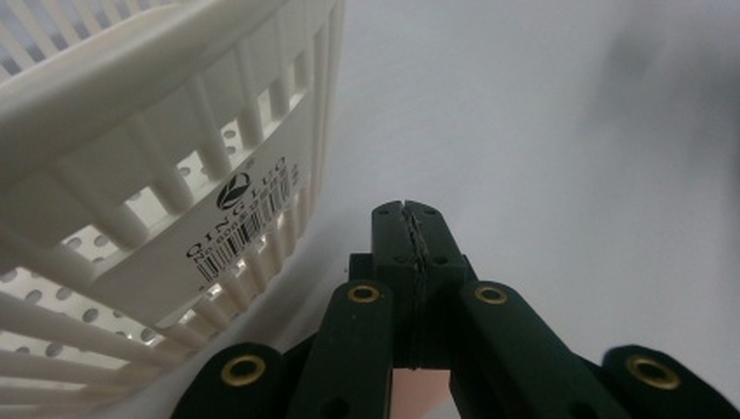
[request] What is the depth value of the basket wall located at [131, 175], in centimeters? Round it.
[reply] 5 centimetres.
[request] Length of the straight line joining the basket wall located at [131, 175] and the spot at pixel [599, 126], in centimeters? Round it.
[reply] It comes to 21 centimetres.
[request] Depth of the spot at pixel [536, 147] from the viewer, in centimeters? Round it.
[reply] It's about 18 centimetres away.
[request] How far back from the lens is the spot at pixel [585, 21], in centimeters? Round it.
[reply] Depth: 23 centimetres.
